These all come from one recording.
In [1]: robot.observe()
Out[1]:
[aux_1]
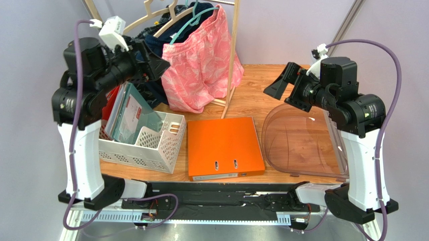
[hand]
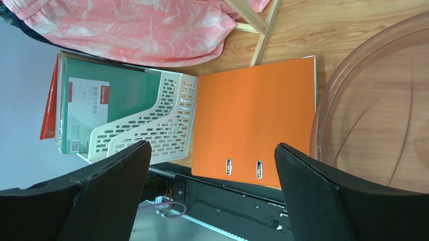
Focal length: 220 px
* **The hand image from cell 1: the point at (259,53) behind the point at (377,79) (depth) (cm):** 12.3
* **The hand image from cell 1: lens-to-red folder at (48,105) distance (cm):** 56.4
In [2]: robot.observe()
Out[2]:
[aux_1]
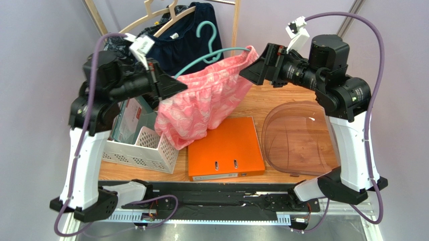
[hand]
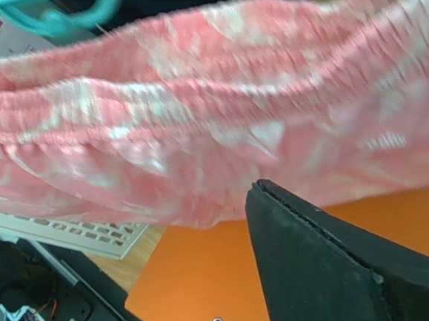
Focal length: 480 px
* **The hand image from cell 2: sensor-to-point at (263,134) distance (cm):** 24.1
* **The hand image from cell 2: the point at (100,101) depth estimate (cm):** 24.0
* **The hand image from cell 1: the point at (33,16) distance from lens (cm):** 32.9
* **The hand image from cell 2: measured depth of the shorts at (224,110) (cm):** 22.9
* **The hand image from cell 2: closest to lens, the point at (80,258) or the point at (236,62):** point at (236,62)
